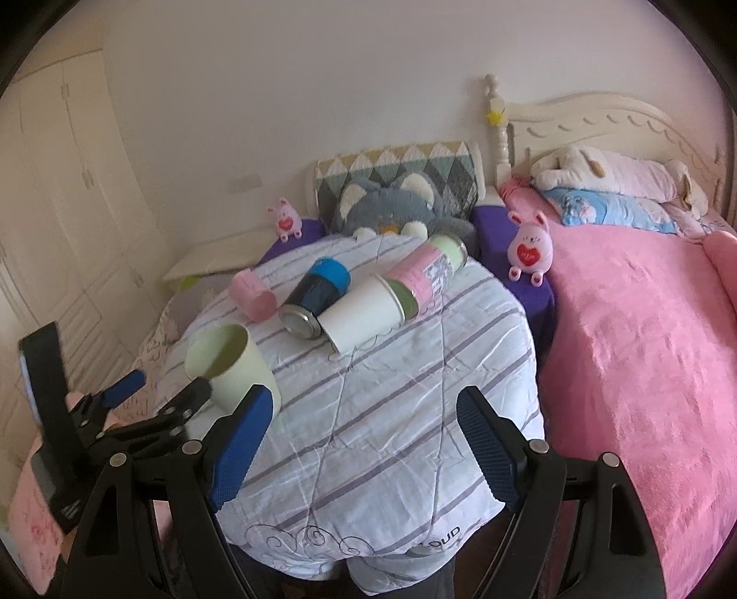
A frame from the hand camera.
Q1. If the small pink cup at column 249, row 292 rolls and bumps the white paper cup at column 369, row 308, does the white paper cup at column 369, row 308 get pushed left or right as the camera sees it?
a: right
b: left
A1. a

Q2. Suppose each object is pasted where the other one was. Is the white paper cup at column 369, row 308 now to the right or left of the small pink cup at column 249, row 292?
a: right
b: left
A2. b

